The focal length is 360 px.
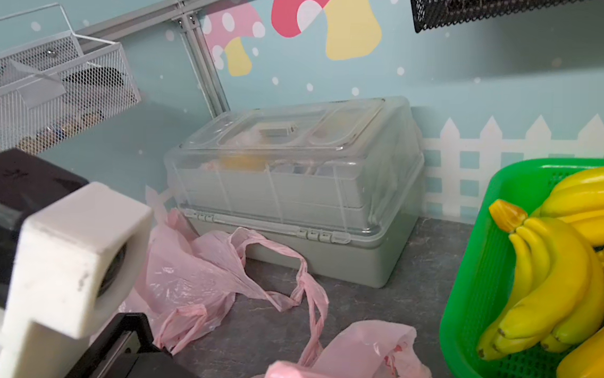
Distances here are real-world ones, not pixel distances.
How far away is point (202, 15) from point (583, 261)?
0.759 m

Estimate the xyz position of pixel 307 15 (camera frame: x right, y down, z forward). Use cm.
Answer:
(0.8, -27.3, 64.8)

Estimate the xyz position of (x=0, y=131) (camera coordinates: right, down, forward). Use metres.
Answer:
(-0.364, -0.062, 0.428)

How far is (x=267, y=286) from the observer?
0.605 metres

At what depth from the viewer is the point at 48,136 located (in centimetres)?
47.5

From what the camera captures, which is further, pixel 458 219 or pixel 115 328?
pixel 458 219

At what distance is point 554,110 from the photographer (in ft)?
1.685

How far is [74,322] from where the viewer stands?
0.284ft

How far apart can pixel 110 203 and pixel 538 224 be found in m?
0.475

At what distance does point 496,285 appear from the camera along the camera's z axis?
1.489ft

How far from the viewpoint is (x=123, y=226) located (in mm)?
95

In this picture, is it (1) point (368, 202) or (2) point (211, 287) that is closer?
(1) point (368, 202)

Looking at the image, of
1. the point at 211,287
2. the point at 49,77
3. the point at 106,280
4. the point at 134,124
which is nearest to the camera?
the point at 106,280

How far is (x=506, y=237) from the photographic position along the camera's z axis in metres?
0.493

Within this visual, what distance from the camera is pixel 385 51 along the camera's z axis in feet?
1.981

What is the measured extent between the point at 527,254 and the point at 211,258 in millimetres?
472

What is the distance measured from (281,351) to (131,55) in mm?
581

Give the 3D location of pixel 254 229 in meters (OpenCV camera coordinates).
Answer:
(-0.080, 0.065, 0.588)

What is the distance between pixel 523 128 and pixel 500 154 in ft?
0.159

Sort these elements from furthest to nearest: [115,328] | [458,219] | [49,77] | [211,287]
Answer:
[458,219], [211,287], [49,77], [115,328]

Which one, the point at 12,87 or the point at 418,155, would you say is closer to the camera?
the point at 12,87

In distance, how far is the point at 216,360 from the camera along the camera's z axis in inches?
19.90

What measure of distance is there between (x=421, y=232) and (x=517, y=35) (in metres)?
0.295
